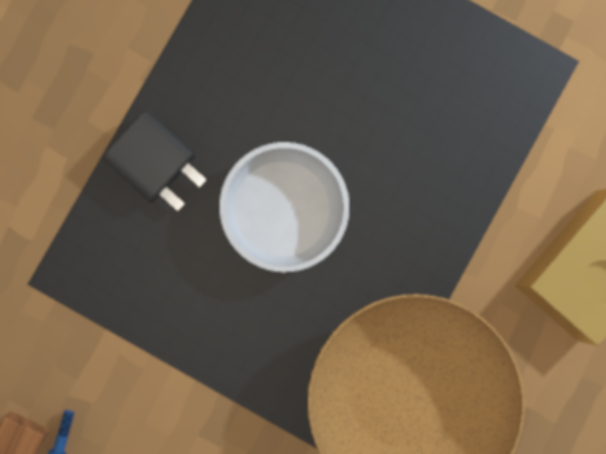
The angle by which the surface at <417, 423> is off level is 0 degrees.
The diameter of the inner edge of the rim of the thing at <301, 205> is 78 millimetres.
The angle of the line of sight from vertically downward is 6 degrees.
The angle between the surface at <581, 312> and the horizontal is 0 degrees.
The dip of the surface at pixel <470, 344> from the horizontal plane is 44 degrees.
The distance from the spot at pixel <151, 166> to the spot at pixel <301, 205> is 107 millimetres.
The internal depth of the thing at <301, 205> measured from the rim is 24 millimetres.
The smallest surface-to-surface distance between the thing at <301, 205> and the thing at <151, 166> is 14 millimetres.
